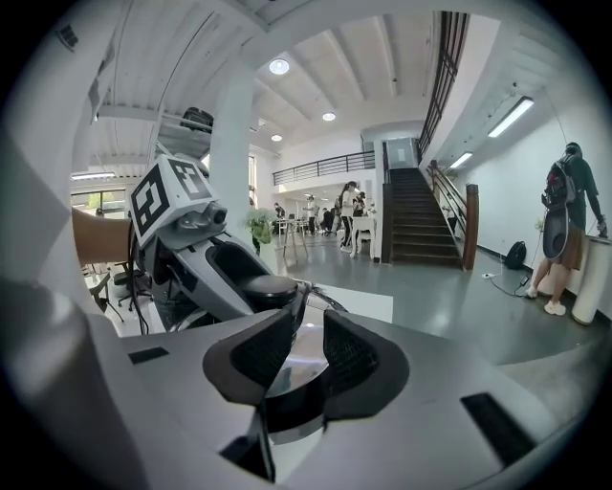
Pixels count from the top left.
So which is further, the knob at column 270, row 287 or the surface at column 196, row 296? The knob at column 270, row 287.
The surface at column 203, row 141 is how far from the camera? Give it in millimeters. 1062mm.
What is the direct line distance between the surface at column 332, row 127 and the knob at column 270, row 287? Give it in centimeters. 807.9cm.
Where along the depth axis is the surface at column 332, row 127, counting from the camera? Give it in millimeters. 5952mm.
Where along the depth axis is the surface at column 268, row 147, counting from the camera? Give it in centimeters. 673.8cm.
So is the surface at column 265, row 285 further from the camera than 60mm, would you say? Yep.
